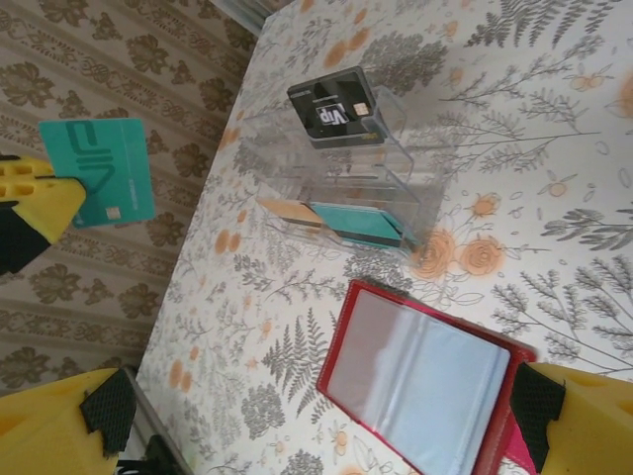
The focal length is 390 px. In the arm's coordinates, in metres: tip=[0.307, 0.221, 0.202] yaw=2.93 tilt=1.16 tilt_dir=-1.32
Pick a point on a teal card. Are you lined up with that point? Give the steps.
Teal card: at (99, 170)
Spot straight below the gripper: (574, 419)
Offset right in the picture ≈ -0.159 m
Offset up in the picture ≈ 0.144 m
Picture right, in the arm's axes = (cos(yaw), sin(yaw)) = (cos(2.93), sin(2.93)) = (-0.978, 0.210)
Picture up, in the arm's axes = (-sin(yaw), cos(yaw)) = (-0.210, -0.978)
Move = offset right × picture right + offset up × picture up = -0.159 × (-0.978, 0.210) + 0.144 × (-0.210, -0.978) = (0.125, -0.174) m
Target = tip + move = (0.307, 0.221) + (0.125, -0.174) = (0.432, 0.047) m
Length of the move = √(0.125² + (-0.174)²) = 0.214 m
Lined up (within 0.02 m)? 0.214 ≥ 0.02, so no
